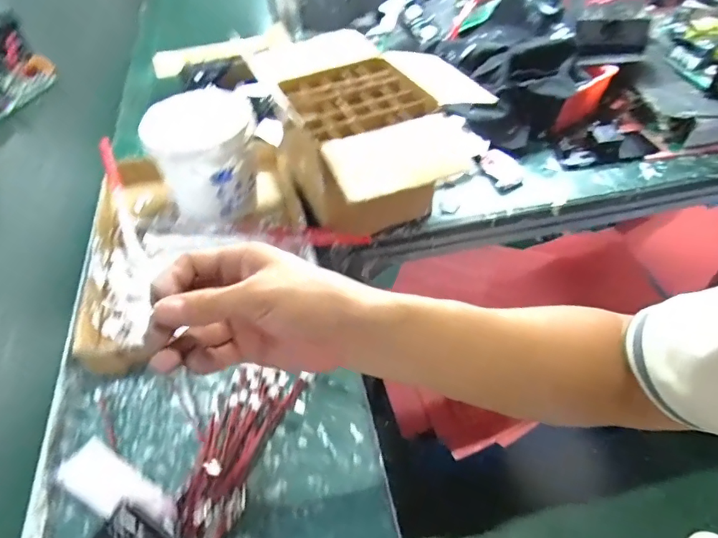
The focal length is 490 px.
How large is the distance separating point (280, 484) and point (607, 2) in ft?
2.41

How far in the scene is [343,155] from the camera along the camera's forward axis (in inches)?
18.42

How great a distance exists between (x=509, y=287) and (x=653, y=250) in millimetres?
506

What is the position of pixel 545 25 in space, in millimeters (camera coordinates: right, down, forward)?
(272, -355, 717)

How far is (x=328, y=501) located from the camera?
0.39m

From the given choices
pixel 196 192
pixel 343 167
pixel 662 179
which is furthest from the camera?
pixel 662 179

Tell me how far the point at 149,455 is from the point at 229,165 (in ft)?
1.02

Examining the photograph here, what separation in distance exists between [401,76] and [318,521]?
46.3 cm

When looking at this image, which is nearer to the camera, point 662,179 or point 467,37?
point 662,179

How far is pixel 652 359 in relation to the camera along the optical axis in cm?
31.9

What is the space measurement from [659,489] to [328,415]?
825 millimetres

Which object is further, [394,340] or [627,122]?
[627,122]

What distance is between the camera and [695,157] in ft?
2.14

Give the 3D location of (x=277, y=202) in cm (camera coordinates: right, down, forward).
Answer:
(-11.0, -8.9, 66.0)

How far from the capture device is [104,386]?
462 mm

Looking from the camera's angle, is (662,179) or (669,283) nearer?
(662,179)

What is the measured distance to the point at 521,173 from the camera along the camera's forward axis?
0.65 meters

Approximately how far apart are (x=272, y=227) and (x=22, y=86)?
0.63 metres

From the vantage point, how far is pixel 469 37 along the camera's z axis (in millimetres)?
782

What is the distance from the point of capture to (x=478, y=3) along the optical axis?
30.33 inches

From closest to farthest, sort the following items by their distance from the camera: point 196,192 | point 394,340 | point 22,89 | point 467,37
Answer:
point 394,340 → point 196,192 → point 467,37 → point 22,89

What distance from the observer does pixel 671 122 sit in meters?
0.67

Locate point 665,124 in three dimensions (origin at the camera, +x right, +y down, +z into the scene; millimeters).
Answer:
(426, -201, 684)
